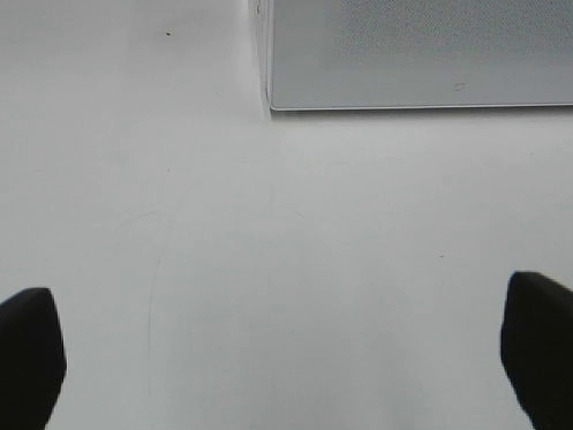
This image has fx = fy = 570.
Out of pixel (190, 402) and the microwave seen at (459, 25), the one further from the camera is the microwave seen at (459, 25).
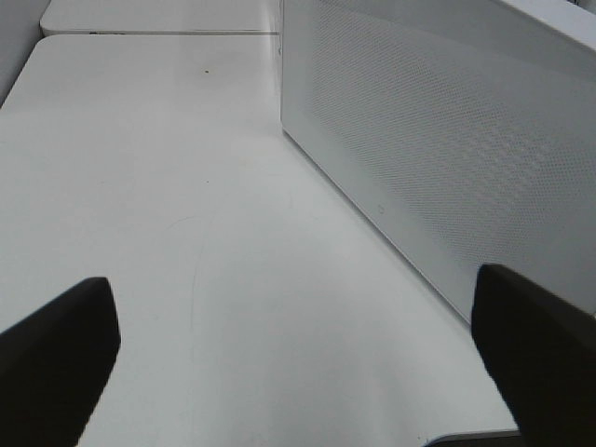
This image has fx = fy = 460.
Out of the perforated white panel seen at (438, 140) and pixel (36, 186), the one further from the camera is pixel (36, 186).
